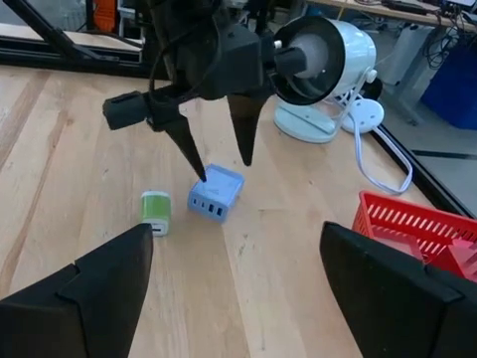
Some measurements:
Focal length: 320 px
Laterally, the blue block lies away from the gripper tips by 0.3 cm to the left.
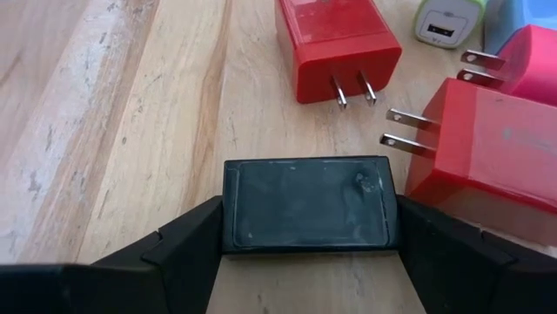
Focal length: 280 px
Laterally, the blue block lies away from the gripper tips by 9.6 cm to the right.
